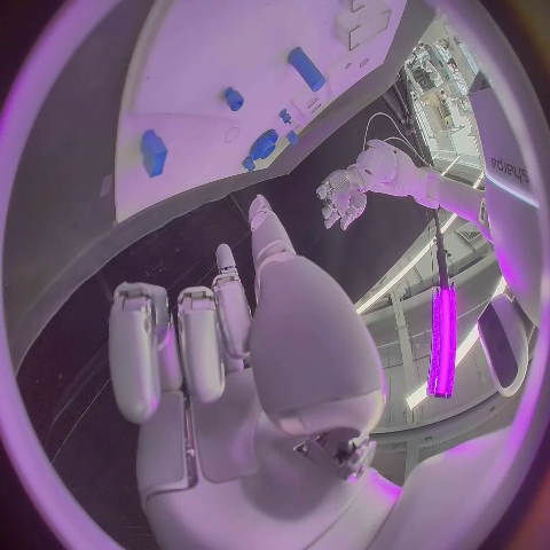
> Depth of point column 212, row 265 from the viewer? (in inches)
Approximately 31.3 inches
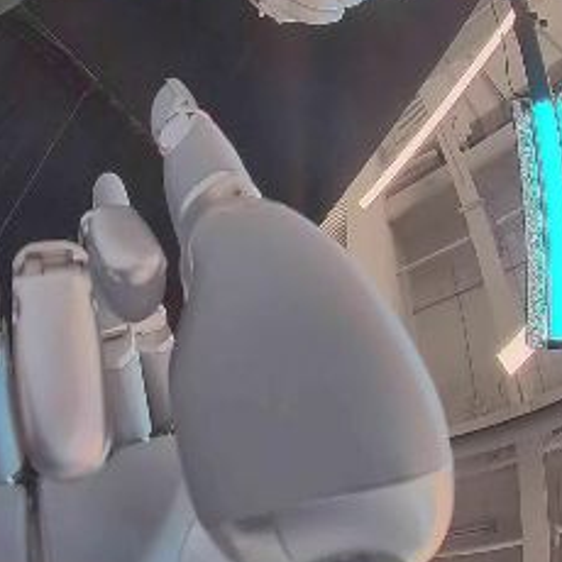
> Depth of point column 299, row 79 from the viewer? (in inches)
Approximately 43.7 inches
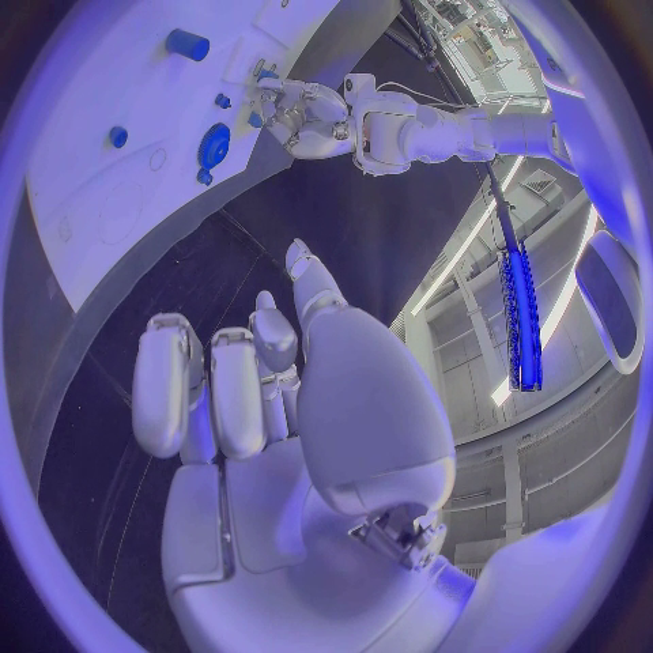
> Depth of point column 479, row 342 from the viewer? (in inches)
Approximately 71.0 inches
